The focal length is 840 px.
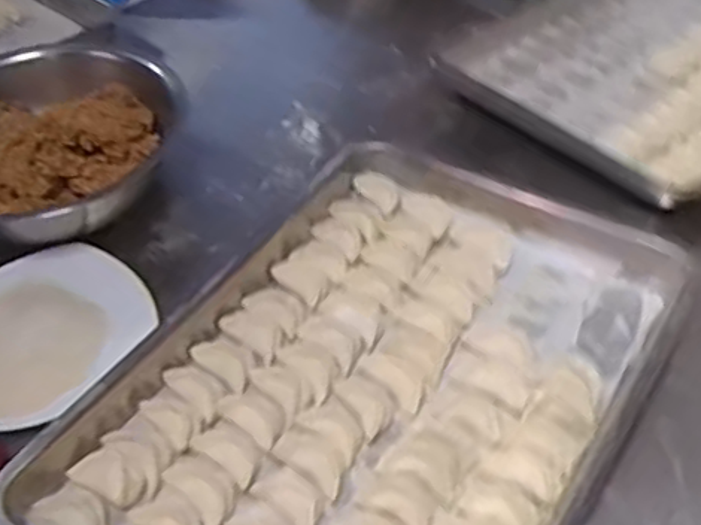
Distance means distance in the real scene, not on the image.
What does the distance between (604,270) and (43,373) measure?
1.640ft

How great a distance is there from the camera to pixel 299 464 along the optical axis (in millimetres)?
633

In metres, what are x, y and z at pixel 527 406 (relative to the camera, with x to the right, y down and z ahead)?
(0.133, 0.108, 0.644)

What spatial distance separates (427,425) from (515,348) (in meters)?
0.118

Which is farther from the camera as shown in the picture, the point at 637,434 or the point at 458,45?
the point at 458,45

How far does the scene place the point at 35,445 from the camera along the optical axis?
1.979ft

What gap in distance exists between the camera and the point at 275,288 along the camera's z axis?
735 mm

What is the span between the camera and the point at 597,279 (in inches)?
29.37

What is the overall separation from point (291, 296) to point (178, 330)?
10.4cm

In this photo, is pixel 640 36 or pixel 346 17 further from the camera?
pixel 346 17

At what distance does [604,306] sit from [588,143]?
219 mm

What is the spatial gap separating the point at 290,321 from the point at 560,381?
224 millimetres

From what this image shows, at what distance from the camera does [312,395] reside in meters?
0.659

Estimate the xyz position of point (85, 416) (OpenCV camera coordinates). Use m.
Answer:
(-0.200, 0.117, 0.631)

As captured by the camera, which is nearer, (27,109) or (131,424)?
(131,424)

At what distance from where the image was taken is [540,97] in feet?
3.225

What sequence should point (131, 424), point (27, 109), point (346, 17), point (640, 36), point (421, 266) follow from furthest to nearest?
point (346, 17) → point (640, 36) → point (27, 109) → point (421, 266) → point (131, 424)

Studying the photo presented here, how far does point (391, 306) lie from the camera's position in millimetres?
728

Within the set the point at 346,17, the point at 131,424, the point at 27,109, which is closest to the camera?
the point at 131,424

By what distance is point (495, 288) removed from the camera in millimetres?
744

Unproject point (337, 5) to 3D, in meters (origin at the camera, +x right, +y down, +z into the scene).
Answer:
(-0.019, -0.380, 1.244)

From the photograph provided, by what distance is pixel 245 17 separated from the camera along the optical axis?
126.4cm

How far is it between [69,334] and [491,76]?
1.874ft
